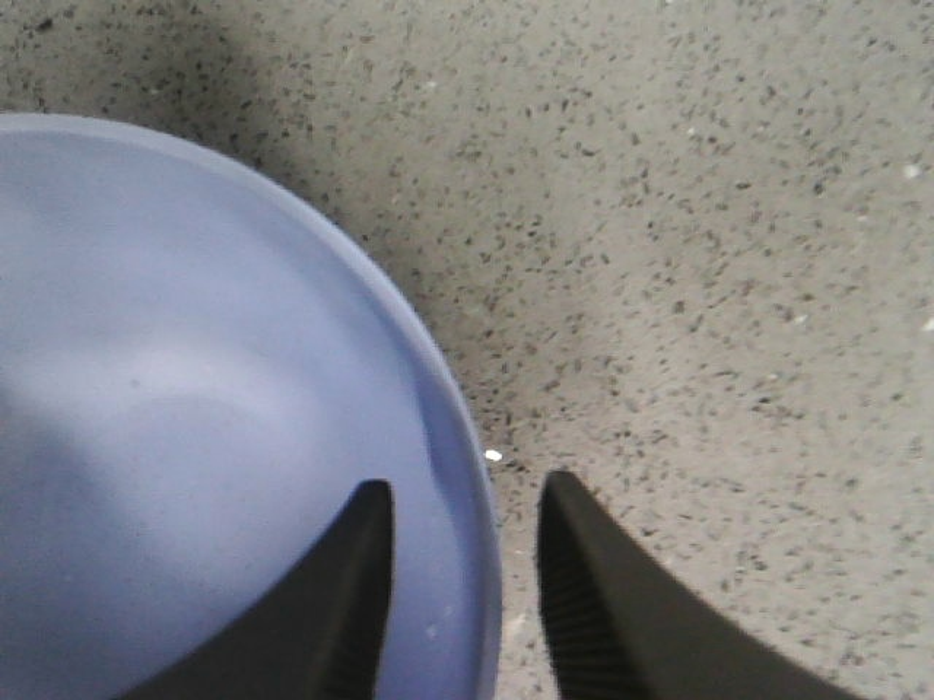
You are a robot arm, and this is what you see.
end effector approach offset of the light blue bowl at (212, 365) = 6.1 centimetres
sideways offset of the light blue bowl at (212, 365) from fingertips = 6.2 centimetres to the left
